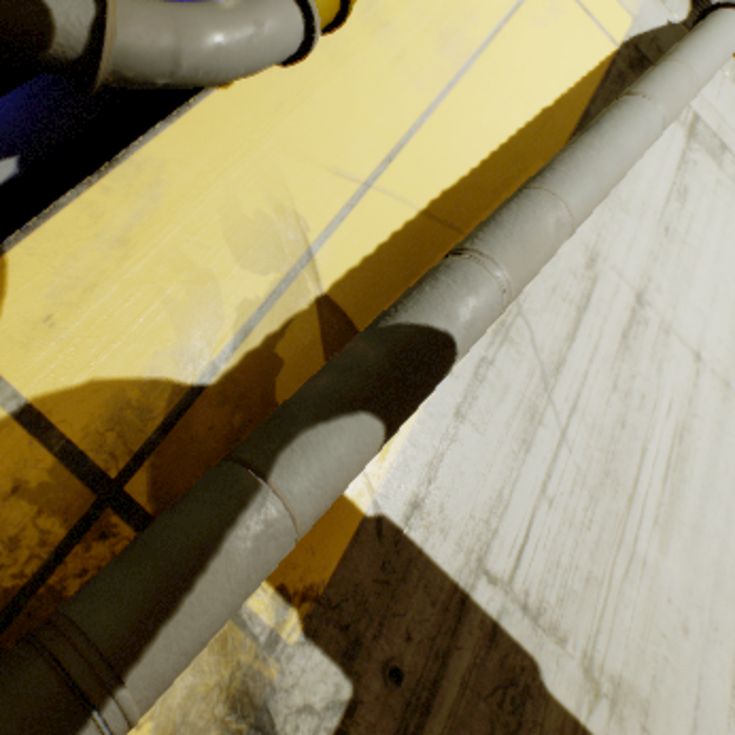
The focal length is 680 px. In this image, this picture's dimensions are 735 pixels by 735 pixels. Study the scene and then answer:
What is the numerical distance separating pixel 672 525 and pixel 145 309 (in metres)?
2.34

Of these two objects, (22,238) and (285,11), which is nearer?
(22,238)

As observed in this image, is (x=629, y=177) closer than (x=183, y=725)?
No

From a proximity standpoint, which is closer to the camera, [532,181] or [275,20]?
[275,20]

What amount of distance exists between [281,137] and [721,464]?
2496 millimetres

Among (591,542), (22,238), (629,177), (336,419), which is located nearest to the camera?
(336,419)

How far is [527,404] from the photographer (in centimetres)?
281

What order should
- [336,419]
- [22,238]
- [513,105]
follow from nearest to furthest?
[336,419], [22,238], [513,105]

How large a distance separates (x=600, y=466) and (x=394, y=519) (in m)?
1.08

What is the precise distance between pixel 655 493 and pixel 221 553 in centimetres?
226

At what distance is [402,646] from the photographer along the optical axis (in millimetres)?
2162

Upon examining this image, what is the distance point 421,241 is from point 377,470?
0.96 metres

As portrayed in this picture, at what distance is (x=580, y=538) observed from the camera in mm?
2760

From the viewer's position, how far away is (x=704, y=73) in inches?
133

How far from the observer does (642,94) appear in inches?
119

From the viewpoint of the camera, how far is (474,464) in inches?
100

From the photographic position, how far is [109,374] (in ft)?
5.95

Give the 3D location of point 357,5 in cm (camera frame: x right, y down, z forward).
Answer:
(-5, -165, 293)

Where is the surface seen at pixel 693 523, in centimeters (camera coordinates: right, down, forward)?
(132, 62, 320)

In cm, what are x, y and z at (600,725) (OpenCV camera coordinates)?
(72, 114, 255)

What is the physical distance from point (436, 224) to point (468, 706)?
168 cm

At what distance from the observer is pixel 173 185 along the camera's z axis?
2.09 meters

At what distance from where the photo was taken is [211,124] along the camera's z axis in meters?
2.25
